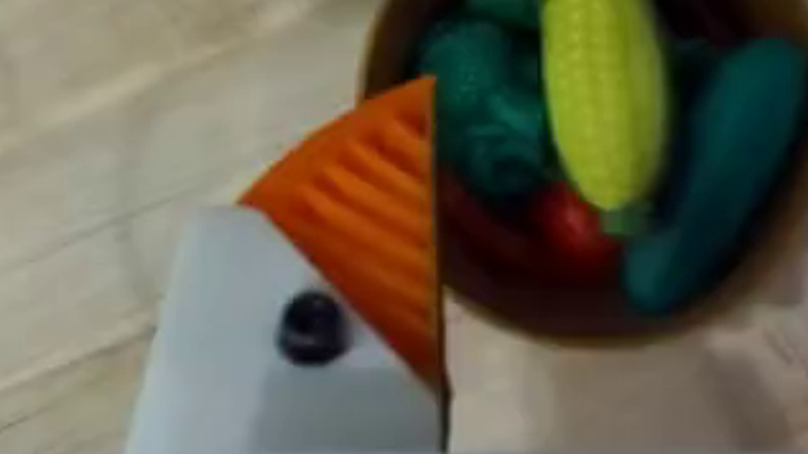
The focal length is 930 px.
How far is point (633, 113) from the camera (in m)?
0.240
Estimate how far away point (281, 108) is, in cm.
38.7
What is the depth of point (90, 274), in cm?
39.0
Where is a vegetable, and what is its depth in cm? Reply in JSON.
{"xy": [750, 105], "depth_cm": 26.2}
